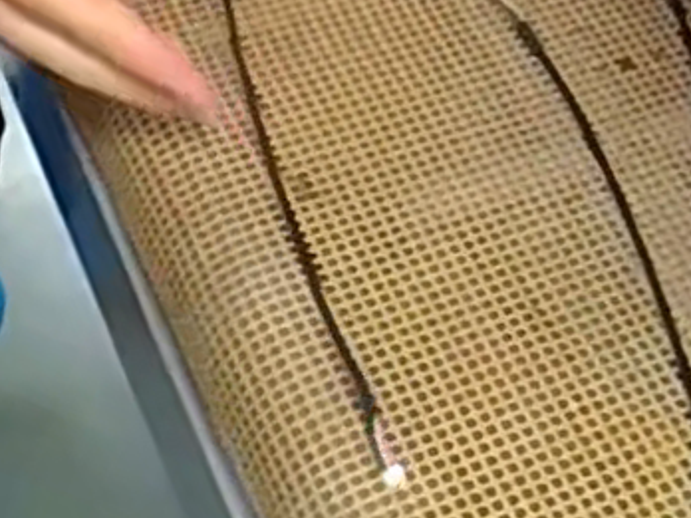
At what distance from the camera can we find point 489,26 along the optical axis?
0.533 meters

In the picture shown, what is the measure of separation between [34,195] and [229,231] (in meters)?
0.676

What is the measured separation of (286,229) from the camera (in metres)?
0.469

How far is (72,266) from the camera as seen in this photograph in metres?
1.137

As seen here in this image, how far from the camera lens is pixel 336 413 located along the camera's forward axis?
17.00 inches

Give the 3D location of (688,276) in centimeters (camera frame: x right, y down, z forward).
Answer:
(12.2, 0.6, 47.5)

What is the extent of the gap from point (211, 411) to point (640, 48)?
224mm

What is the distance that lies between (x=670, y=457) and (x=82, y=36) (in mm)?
232

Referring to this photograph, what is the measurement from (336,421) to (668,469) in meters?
0.110

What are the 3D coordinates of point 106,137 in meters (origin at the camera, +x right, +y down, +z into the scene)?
(-0.089, -0.045, 0.501)

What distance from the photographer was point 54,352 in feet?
3.774

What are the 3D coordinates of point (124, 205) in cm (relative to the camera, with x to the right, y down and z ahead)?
(-8.2, -2.0, 49.8)

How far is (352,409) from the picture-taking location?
43.1 centimetres

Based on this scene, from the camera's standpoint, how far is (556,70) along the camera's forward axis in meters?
0.525

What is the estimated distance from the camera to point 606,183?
49.4 centimetres

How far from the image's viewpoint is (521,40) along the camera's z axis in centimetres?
52.9

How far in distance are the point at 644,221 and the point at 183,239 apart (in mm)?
168
